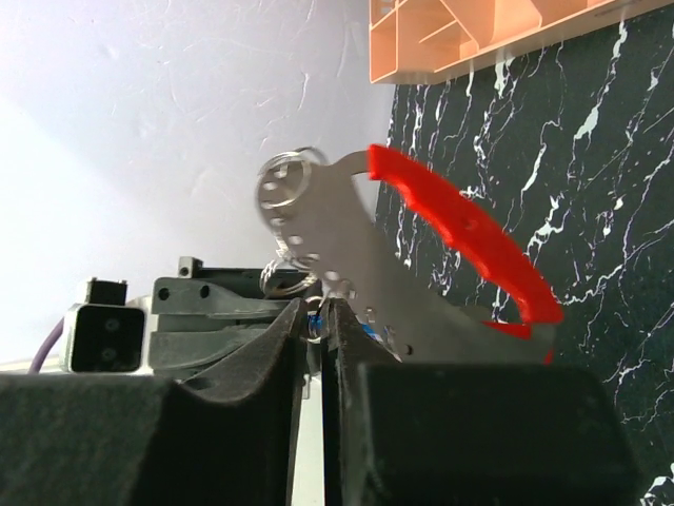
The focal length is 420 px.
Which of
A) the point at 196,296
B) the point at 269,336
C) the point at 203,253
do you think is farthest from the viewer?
the point at 203,253

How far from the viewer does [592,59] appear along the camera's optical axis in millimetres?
314

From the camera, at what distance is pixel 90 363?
9.67 inches

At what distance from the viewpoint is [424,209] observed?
7.70 inches

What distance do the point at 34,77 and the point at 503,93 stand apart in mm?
591

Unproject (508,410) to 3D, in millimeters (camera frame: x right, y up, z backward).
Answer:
(13, -12, -32)

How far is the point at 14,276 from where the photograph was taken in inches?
26.66

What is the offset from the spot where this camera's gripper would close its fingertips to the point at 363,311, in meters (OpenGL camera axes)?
(0.019, -0.006, -0.023)

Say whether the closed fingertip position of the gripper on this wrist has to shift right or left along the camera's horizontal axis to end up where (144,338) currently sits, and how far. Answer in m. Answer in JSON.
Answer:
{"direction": "left", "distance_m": 0.116}

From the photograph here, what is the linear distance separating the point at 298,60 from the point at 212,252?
0.364 meters

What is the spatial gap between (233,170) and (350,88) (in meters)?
0.237

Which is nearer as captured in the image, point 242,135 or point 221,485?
point 221,485

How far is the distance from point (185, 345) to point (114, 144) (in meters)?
0.505

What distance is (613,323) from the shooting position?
12.43 inches

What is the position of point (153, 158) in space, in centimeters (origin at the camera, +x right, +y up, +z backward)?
(-29.0, 15.4, -64.6)

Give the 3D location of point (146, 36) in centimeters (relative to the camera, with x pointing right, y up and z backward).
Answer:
(-26.3, 30.3, -56.4)

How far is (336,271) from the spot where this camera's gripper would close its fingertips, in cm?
2.9

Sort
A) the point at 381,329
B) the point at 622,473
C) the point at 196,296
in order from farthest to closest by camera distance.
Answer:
the point at 196,296
the point at 381,329
the point at 622,473

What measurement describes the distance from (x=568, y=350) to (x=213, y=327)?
30.2cm

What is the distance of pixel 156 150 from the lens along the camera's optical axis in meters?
0.643

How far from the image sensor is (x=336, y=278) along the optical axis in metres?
0.174

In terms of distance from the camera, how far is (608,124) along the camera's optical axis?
0.306 metres

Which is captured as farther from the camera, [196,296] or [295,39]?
[295,39]

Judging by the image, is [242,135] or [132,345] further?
[242,135]

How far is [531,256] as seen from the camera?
397mm

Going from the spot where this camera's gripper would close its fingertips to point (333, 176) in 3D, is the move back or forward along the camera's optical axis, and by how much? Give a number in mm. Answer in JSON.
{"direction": "forward", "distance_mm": 36}

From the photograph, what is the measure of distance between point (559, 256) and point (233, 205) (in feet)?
1.759
